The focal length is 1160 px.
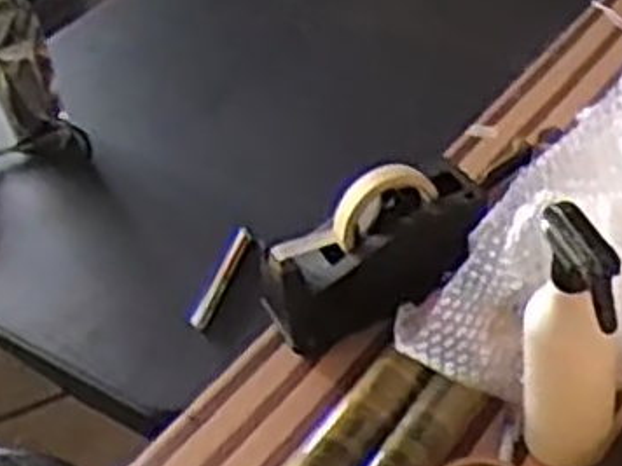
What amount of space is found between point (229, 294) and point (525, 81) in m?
0.414

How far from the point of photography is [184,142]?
4.431ft

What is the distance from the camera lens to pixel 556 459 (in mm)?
871

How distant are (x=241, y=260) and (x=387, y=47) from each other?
0.536 m

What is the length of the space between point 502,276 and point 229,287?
344mm

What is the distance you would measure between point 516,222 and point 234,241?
36.9 centimetres

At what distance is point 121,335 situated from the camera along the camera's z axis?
3.556 feet

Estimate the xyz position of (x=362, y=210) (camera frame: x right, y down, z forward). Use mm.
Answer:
(45, -20, 1000)

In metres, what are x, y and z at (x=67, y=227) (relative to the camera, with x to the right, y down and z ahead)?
(-0.271, -0.006, 1.315)

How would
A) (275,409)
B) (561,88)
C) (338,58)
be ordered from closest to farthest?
(275,409)
(561,88)
(338,58)

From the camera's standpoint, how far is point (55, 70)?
1376 mm

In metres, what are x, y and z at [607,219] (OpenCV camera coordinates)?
(0.241, -0.011, 0.928)

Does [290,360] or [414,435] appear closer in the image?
[414,435]

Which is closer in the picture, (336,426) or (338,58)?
(336,426)

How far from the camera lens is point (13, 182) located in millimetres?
1326

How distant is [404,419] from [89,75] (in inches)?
27.18

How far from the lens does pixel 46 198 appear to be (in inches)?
51.18

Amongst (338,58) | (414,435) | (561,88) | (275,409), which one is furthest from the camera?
(338,58)

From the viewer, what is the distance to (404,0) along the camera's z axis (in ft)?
5.290

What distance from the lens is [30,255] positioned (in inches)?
51.12

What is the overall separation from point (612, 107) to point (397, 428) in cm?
33.5

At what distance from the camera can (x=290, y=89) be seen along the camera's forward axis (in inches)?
58.36

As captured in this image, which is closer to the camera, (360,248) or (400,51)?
(360,248)
